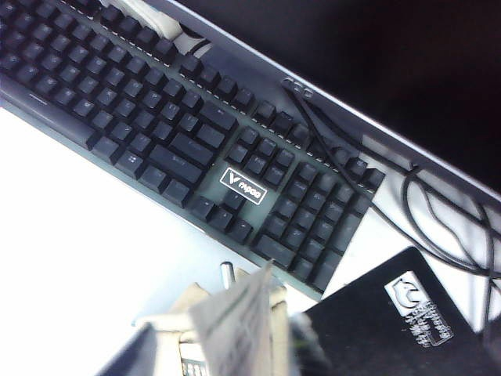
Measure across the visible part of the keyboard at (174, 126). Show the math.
Real size ≈ 13.3 cm
Edges: (137, 189), (211, 66)
Size in pixels = √((211 - 137)² + (189 - 66)²) = 144 px
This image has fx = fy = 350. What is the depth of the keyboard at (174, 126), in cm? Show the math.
Distance from the camera = focal length · real size / size in pixels = 350 · 13.3 / 144 = 32.3 cm
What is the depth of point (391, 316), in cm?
36.0
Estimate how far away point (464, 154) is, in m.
0.230
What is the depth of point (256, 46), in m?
0.236
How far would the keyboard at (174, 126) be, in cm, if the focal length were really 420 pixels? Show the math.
Distance from the camera = focal length · real size / size in pixels = 420 · 13.3 / 144 = 38.8 cm
